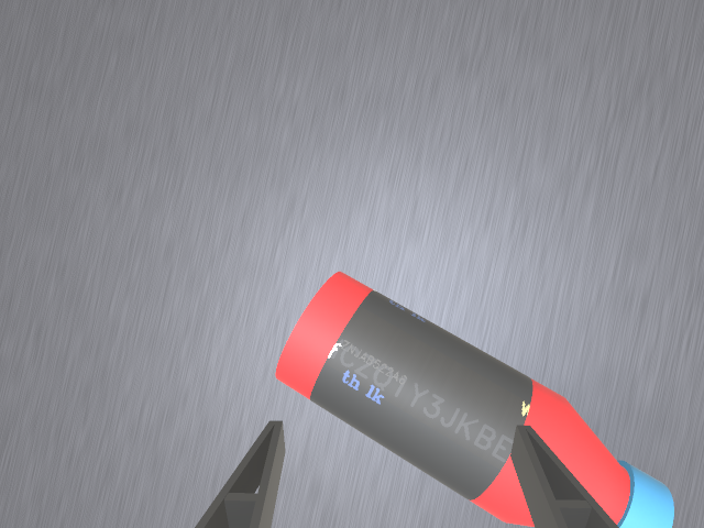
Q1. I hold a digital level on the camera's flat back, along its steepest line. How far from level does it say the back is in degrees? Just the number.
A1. 11

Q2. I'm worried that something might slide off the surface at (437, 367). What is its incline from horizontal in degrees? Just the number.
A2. 33

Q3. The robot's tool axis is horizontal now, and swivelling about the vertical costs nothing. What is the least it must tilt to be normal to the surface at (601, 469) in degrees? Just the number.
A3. 47

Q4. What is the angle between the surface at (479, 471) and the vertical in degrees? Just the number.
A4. 70

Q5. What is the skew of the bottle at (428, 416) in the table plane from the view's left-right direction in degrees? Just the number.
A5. 29

